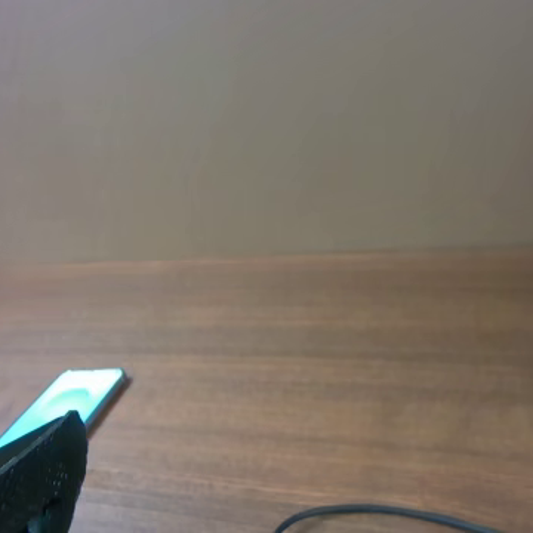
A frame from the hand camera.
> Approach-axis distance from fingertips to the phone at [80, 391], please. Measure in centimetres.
26.2 cm
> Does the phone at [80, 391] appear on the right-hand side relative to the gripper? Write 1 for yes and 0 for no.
0
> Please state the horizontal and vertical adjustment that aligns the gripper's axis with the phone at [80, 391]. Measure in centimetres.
left 21.0 cm / down 20.4 cm
